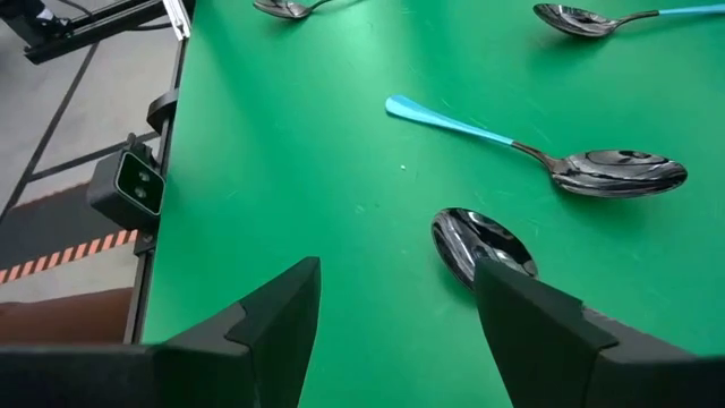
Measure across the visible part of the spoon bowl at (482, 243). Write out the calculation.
Actual span ≈ 3.7 cm
Edge pixels: (457, 276), (505, 227)
Span in the image = √((505 − 457)² + (276 − 227)²) = 69 px
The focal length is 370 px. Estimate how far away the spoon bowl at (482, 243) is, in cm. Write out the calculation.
Distance from the camera = focal length × actual span / span in the image = 370 × 3.7 / 69 = 19.8 cm
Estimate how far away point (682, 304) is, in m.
0.173
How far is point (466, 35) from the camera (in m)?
0.337
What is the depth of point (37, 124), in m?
2.251
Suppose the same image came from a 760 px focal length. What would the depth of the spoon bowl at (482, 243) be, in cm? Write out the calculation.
Distance from the camera = focal length × actual span / span in the image = 760 × 3.7 / 69 = 40.8 cm
